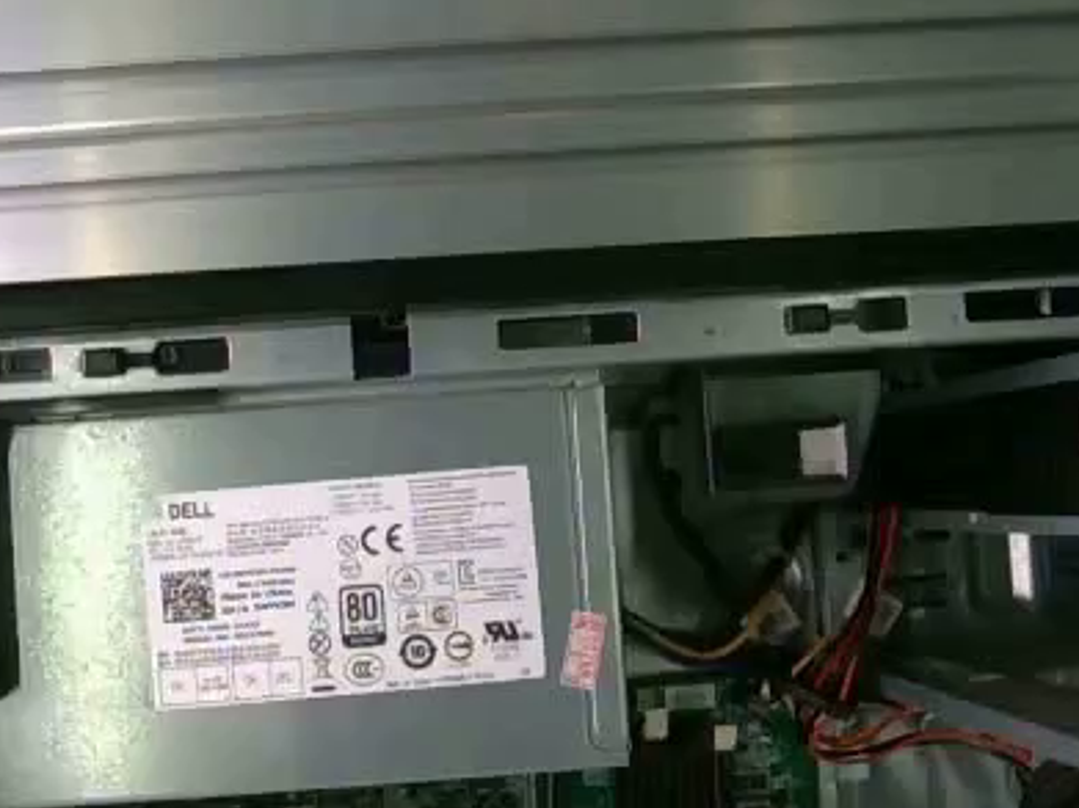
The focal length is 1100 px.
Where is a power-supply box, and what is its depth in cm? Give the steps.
Location: (288, 597)
Endpoints: (18, 611), (613, 570)
Size in the image = sqrt((613 - 18)^2 + (611 - 570)^2) = 596 px
Actual size ≈ 11.7 cm
Distance from the camera = focal length * actual size / size in the image = 1100 * 11.7 / 596 = 21.6 cm
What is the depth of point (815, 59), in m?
0.377
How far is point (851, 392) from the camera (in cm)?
22.1
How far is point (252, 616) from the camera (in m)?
0.214
